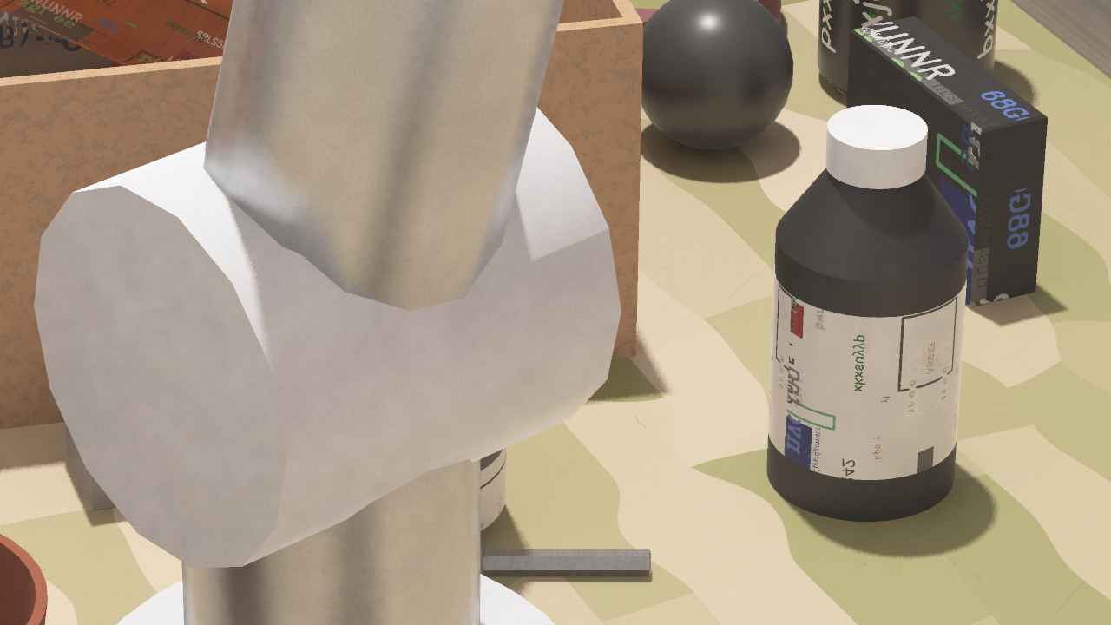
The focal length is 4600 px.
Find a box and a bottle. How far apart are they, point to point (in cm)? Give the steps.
Box: pixel (963, 146), depth ~ 150.6 cm
Bottle: pixel (867, 328), depth ~ 137.5 cm
Difference in the image plane ~ 7.2 cm
Depth difference = 150.6 - 137.5 = 13.1 cm
Straight-line distance = sqrt(difference in the image plane**2 + depth difference**2) = sqrt(7.2**2 + 13.1**2) = 14.9 cm
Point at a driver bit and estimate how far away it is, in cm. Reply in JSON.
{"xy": [567, 562], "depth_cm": 137.6}
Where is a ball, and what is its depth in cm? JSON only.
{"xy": [714, 71], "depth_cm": 159.0}
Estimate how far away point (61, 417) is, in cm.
145.5
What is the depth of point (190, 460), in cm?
118.1
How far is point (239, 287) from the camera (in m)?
1.140
